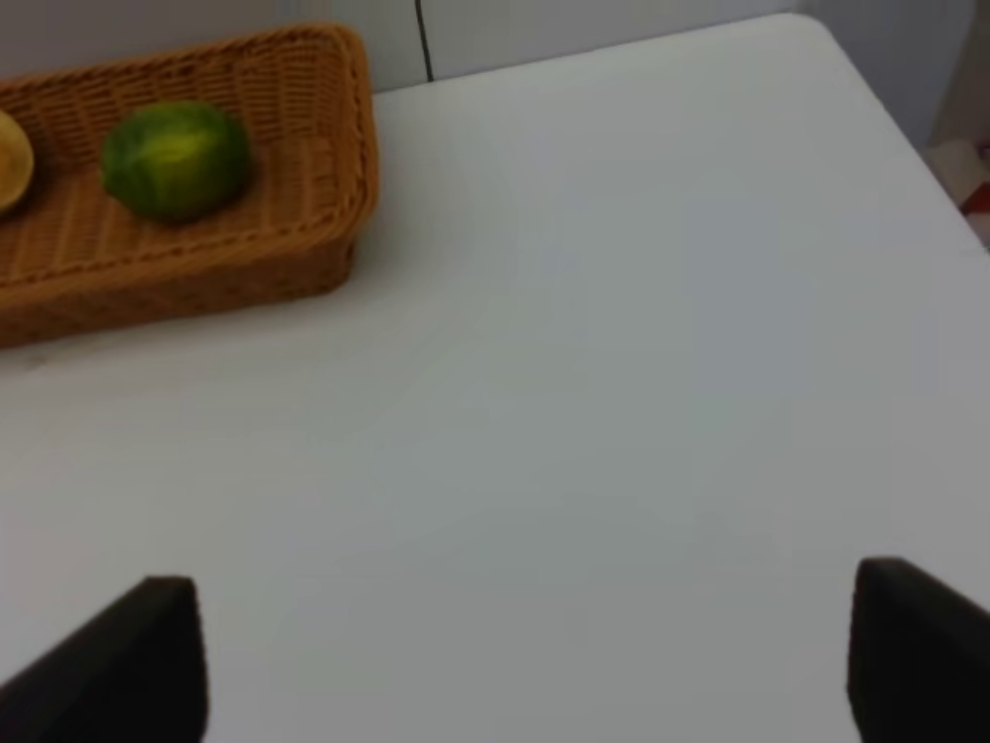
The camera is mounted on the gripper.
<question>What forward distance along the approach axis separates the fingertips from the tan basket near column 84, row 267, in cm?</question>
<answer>around 36.1 centimetres</answer>
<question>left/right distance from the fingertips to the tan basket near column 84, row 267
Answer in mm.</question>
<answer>left: 196 millimetres</answer>
